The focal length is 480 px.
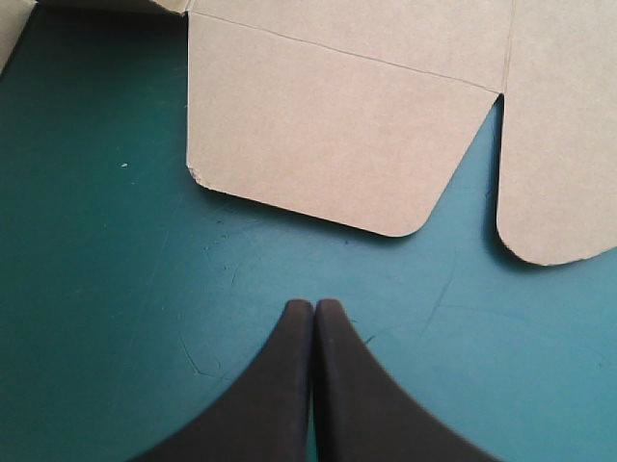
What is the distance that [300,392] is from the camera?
0.079 m

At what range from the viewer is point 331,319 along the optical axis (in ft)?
0.345

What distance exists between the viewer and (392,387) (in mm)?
80

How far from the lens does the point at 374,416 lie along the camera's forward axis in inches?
2.79

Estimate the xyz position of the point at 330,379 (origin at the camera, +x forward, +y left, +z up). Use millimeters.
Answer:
(83, -4, -30)

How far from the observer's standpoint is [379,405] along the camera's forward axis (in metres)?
0.074

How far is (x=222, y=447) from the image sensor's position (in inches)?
2.41

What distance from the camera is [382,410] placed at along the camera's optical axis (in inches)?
2.87

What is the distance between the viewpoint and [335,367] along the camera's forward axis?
0.087 meters

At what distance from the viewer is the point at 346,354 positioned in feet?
0.297
